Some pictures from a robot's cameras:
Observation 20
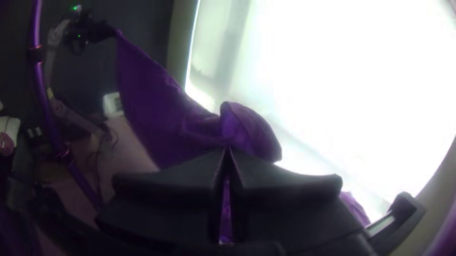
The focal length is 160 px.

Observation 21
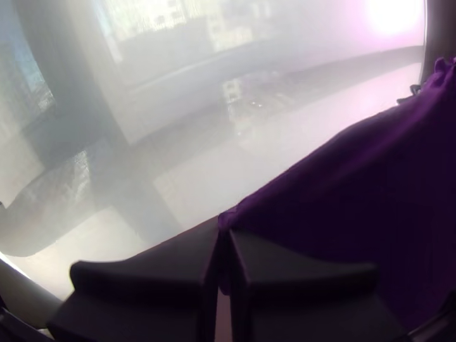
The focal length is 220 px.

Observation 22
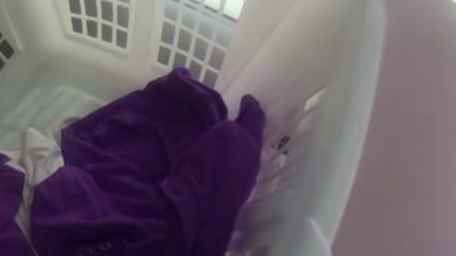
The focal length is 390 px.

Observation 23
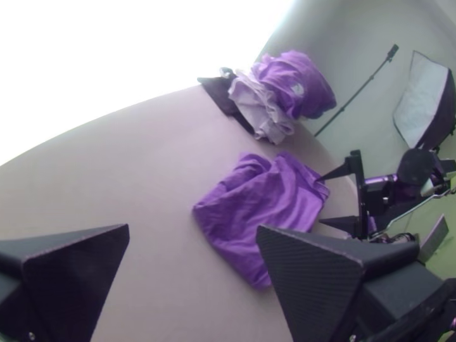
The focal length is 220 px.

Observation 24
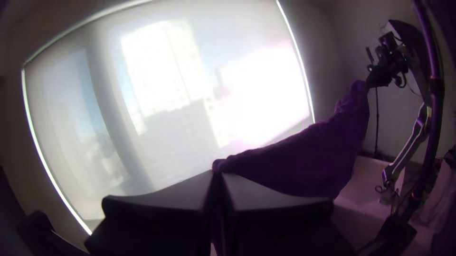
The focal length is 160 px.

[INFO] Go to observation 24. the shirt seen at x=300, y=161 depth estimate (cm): 13.9
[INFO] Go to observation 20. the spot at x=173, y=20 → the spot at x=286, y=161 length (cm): 168.6
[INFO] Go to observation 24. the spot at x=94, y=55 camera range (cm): 58.8
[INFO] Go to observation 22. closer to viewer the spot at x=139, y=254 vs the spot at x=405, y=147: spot at x=405, y=147
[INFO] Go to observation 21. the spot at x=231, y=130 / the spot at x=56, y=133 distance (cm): 33.5
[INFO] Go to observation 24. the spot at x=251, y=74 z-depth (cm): 94.0
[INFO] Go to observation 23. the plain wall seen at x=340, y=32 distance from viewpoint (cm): 129.2
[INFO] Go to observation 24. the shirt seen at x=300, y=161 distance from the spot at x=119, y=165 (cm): 79.8
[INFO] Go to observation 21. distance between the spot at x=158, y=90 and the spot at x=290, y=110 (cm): 29.7
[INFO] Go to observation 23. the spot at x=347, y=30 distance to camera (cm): 124.0
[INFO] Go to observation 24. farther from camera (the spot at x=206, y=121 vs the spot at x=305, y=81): spot at x=305, y=81
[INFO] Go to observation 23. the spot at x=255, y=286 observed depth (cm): 36.2
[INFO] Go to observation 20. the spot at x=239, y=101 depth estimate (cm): 103.3
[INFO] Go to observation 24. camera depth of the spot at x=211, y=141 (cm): 88.1
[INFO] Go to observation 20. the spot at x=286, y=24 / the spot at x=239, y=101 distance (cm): 54.6
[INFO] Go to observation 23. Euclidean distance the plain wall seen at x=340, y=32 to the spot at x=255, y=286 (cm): 180.2
